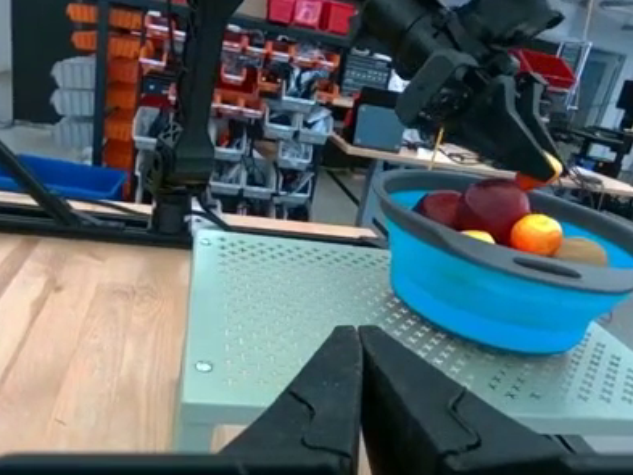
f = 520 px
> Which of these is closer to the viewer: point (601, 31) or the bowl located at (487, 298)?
the bowl located at (487, 298)
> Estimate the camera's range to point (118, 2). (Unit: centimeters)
243.2 centimeters
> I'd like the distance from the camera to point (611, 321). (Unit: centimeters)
309.3 centimeters
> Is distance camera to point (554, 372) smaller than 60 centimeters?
yes
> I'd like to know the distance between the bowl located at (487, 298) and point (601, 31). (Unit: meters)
5.908 meters
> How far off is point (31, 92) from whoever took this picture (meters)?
3.816 meters
